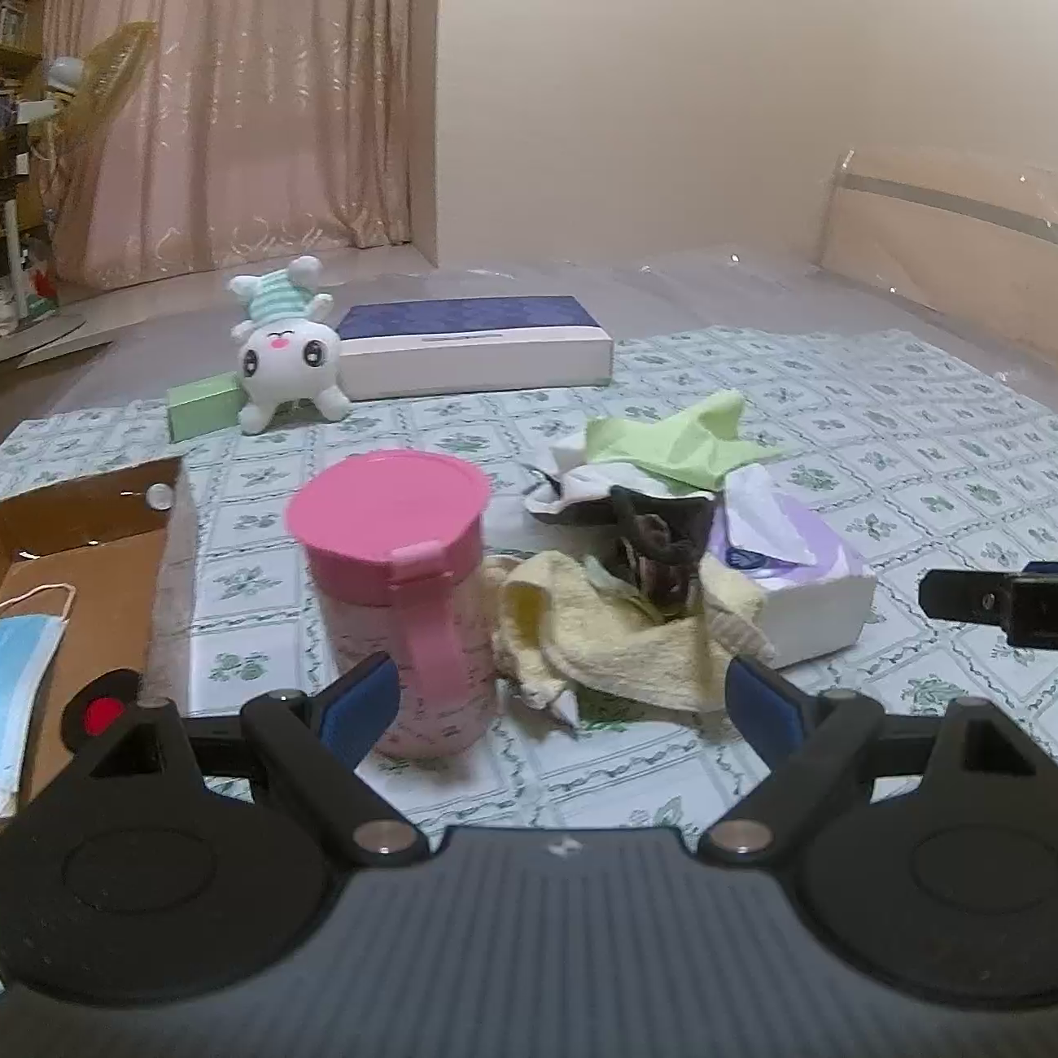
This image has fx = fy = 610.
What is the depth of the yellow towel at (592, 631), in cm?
29.9
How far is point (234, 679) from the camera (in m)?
0.323
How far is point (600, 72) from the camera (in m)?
1.279
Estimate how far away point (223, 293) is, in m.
1.384
